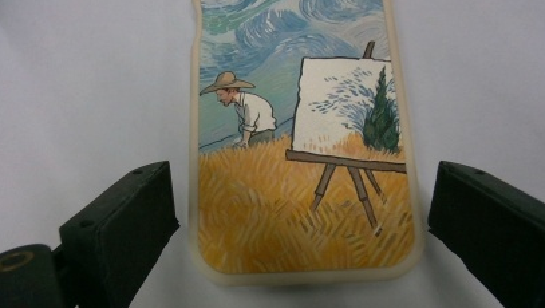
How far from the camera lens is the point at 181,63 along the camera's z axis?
12.6 cm

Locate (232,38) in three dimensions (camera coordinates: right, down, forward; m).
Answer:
(-0.016, -0.045, 0.114)

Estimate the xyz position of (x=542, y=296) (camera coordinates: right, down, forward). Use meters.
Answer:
(0.054, 0.028, 0.057)

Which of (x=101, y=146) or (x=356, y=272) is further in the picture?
(x=101, y=146)

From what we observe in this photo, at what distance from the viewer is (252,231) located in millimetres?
98

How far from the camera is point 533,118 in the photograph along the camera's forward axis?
0.114 meters

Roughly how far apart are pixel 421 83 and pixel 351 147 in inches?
1.83

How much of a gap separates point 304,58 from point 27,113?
4.74 inches

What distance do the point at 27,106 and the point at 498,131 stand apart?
0.196 meters

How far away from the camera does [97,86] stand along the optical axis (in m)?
0.126

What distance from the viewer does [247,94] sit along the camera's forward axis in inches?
4.27

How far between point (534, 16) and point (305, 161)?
0.390 feet

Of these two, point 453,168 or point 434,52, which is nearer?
point 453,168

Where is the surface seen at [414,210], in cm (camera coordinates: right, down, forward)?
(4.3, 1.7, 8.8)

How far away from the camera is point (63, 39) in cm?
13.2

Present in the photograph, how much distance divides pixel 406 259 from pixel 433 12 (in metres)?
0.104

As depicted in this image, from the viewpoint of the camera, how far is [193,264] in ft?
0.359

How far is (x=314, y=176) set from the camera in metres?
0.100

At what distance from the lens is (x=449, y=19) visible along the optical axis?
0.124m

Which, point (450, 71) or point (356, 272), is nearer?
point (356, 272)

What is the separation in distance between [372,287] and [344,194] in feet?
0.121
